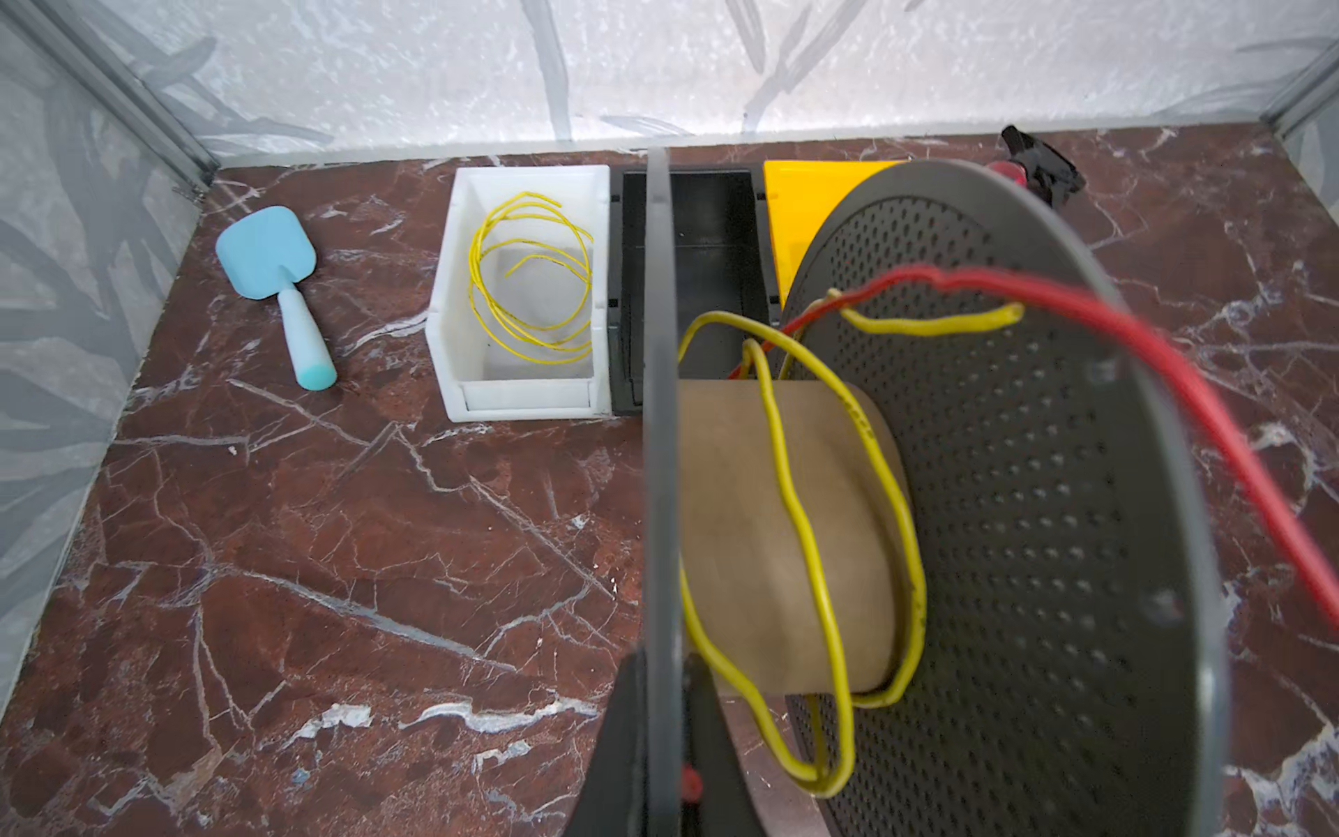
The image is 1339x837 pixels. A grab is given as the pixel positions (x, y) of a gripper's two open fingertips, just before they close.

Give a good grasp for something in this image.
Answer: [[275, 314], [317, 292]]

